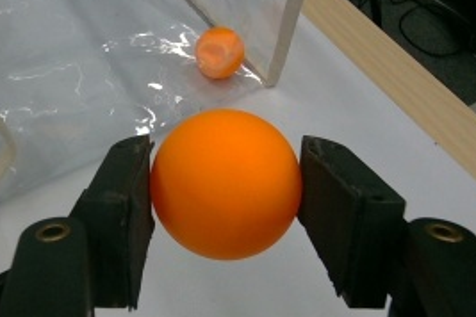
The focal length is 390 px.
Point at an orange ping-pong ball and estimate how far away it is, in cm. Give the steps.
Location: (218, 48)
Opposite edges: (219, 27), (219, 77)
Apparent span = 77 − 27 = 50 px
Physical span ≈ 3.8 cm
Depth = focal length × physical span / apparent span = 390 × 3.8 / 50 = 29.6 cm
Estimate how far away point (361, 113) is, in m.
0.328
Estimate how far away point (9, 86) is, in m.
0.289
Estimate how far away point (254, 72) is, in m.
0.333
